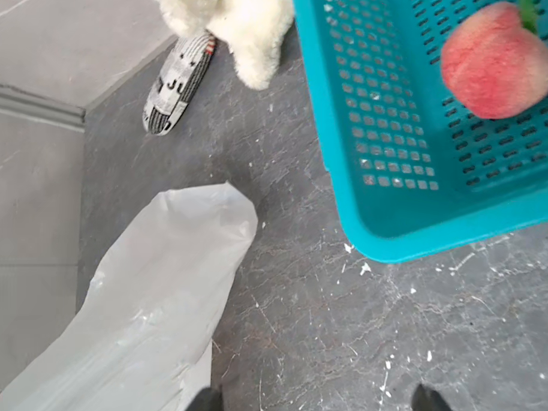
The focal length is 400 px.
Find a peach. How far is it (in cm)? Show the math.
Location: (497, 64)
Edges: (463, 22), (529, 107)
Apparent span = sqrt((529 - 463)**2 + (107 - 22)**2) = 108 px
Physical span ~ 6.4 cm
Depth = focal length * physical span / apparent span = 400 * 6.4 / 108 = 23.7 cm
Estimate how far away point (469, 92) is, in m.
0.254
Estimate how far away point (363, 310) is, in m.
0.344
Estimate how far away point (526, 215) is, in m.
0.180
